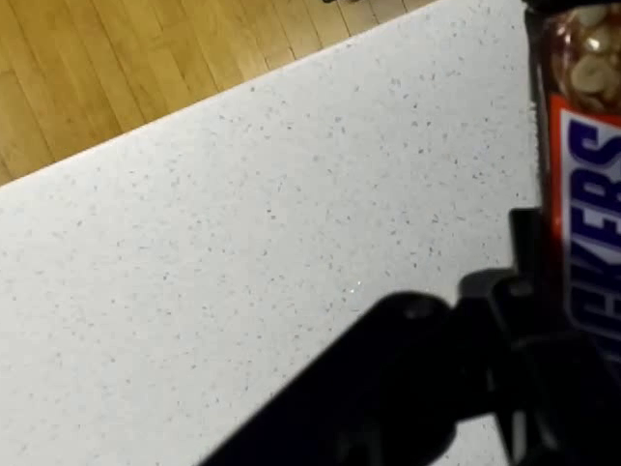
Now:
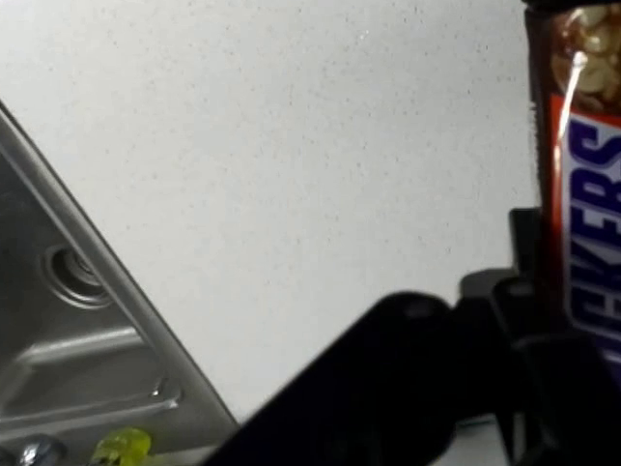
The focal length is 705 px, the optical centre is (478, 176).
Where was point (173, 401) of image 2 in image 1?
out of view
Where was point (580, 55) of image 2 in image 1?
moved
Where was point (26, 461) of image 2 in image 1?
out of view
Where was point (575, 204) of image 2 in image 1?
moved
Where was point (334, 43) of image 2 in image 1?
[312, 301]
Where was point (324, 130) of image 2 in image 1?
hidden
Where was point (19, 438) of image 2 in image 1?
out of view
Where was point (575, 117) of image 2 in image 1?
moved
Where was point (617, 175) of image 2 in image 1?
moved
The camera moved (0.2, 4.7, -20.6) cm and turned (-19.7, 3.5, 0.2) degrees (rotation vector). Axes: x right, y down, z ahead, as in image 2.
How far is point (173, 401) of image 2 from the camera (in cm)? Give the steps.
Match in image 1: out of view, so can't triangulate
Estimated depth ≈ 90.9 cm
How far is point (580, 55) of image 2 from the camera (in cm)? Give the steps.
Match in image 1: it moved, so can't triangulate
Estimated depth ≈ 13.9 cm
